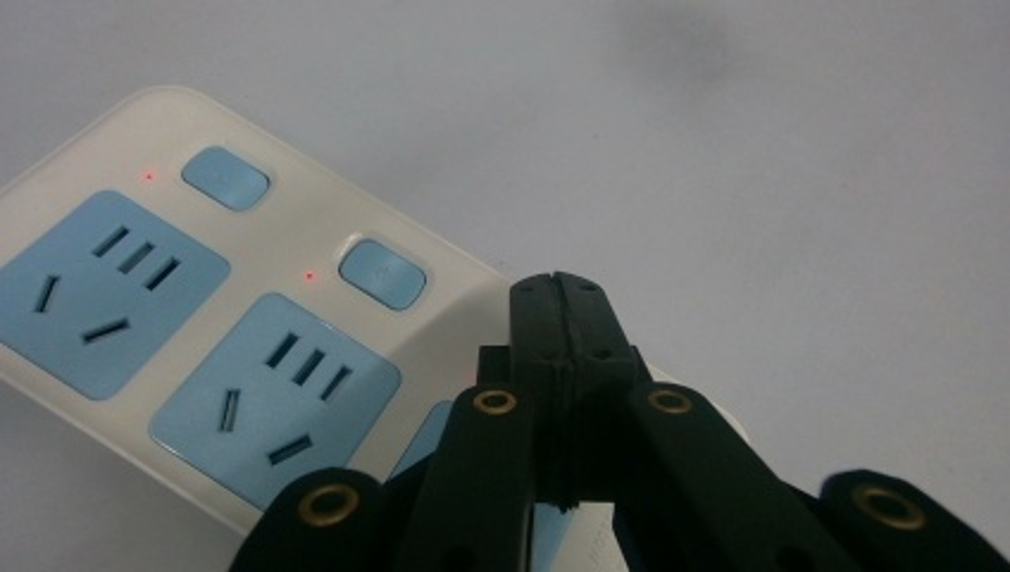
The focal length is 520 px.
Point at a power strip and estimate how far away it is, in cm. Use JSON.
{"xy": [246, 322], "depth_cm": 10.3}
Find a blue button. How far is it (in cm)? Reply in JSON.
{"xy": [220, 172], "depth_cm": 11.5}
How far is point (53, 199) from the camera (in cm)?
10.5
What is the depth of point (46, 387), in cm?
9.2
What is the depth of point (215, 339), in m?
0.100
